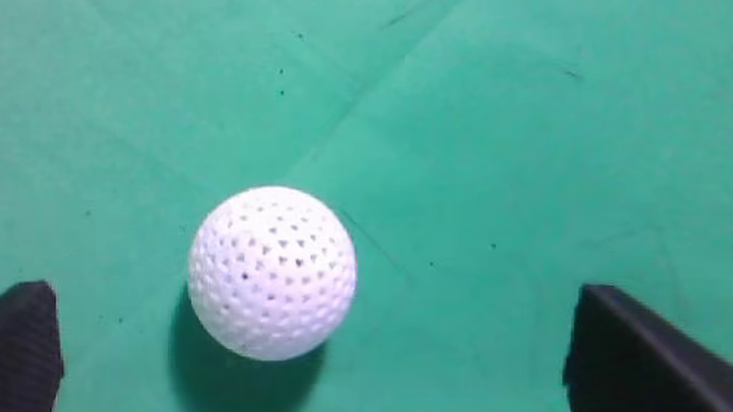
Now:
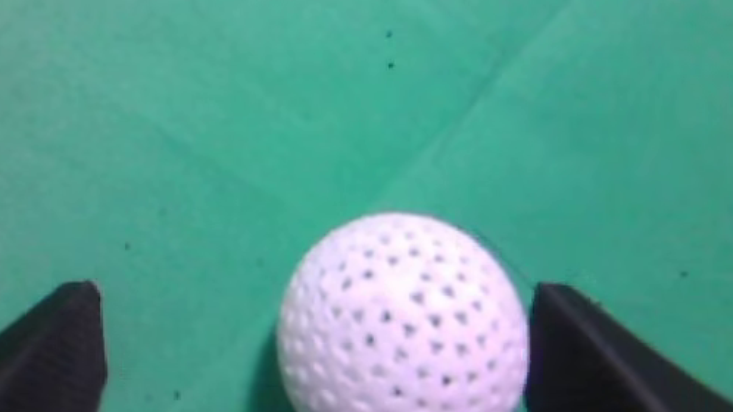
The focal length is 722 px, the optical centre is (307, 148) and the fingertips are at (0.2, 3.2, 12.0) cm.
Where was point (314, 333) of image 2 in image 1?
[207, 257]
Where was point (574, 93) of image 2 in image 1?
[415, 115]
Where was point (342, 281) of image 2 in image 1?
[227, 224]
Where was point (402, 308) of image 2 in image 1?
[263, 237]
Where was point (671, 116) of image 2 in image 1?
[486, 134]
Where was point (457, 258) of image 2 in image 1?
[304, 209]
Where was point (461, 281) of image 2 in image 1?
[304, 222]
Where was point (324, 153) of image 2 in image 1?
[233, 153]
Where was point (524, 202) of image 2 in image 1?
[379, 190]
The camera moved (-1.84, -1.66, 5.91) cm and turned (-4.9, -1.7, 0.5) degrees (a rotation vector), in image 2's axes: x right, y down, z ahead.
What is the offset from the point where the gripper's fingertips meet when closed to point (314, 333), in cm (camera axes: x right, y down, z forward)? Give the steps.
Match in image 1: (207, 257)
Lens distortion: small
Corrected for the turn = (207, 257) rotated by (4.9, 1.7, -0.5) degrees = (230, 195)
Shift in y = 195 - 333 = -138 px
Pixels from centre = 195 - 148 = 47 px
Depth = (focal length · move down - pixels from centre · move ahead) / shift = (722 · (-1.66) - 47 · 5.91) / (-138) = (-1198.52 - 277.77) / (-138) = -1476.29 / (-138) = 10.7 cm
Right of the camera = (x - centre x) · depth / focal length = (314 - 307) · 10.7 / 722 = 0.1 cm
Down from the camera = (y - centre y) · depth / focal length = (333 - 148) · 10.7 / 722 = 2.7 cm
Offset = (right, down, depth) - fingertips = (0.1, 2.7, 10.7) - (0.2, 3.2, 12.0) = (-0.1, -0.5, -1.3) cm
Between the fingers? yes
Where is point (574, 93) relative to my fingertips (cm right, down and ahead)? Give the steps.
Match in image 1: (415, 115)
Lens distortion: small
Corrected for the turn = (415, 115) rotated by (4.9, 1.7, -0.5) degrees = (437, 51)
Shift in x = 437 - 574 = -137 px
Pixels from centre = 437 - 307 = 130 px
Depth = (focal length · move right - pixels from centre · move ahead) / shift = (722 · (-1.84) - 130 · 5.91) / (-137) = (-1328.48 - 768.3) / (-137) = -2096.78 / (-137) = 15.3 cm
Right of the camera = (x - centre x) · depth / focal length = (574 - 307) · 15.3 / 722 = 5.7 cm
Down from the camera = (y - centre y) · depth / focal length = (93 - 148) · 15.3 / 722 = -1.2 cm
Offset = (right, down, depth) - fingertips = (5.7, -1.2, 15.3) - (0.2, 3.2, 12.0) = (5.5, -4.4, 3.3) cm
Between the fingers? no
